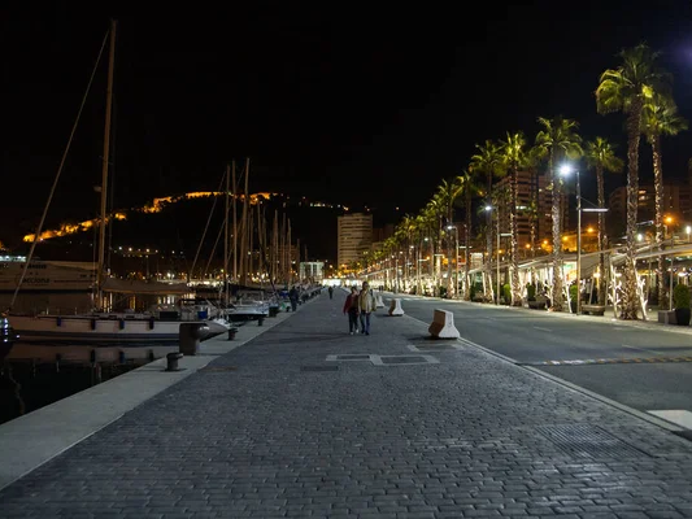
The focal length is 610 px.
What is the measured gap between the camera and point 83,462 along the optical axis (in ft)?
22.0

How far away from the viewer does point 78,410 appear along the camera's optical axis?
954 centimetres

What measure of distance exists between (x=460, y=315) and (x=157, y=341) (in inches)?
721

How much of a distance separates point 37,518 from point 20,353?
21975mm

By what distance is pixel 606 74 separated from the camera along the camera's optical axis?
34024 mm

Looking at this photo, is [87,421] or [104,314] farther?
[104,314]

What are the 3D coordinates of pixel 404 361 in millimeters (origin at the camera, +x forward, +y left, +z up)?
(15405, -1469, -2560)

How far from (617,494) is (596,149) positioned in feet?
157

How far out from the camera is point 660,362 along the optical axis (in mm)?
14592

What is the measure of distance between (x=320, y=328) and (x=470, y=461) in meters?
20.6

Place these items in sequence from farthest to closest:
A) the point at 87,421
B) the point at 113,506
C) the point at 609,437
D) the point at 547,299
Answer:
the point at 547,299 → the point at 87,421 → the point at 609,437 → the point at 113,506

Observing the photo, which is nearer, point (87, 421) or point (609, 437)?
point (609, 437)

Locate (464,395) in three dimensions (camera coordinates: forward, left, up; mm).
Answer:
(10582, -2043, -2345)

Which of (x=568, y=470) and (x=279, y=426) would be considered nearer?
(x=568, y=470)

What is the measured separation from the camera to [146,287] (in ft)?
111

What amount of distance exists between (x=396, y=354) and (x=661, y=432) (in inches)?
375

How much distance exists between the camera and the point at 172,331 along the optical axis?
89.6 feet

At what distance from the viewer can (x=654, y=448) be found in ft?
22.7

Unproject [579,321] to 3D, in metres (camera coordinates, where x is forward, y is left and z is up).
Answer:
(31.85, -12.20, -3.22)

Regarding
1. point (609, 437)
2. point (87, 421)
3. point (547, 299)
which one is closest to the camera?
point (609, 437)

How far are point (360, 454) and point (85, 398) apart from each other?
5956 millimetres

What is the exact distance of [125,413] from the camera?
934 cm

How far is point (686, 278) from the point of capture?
2802 inches
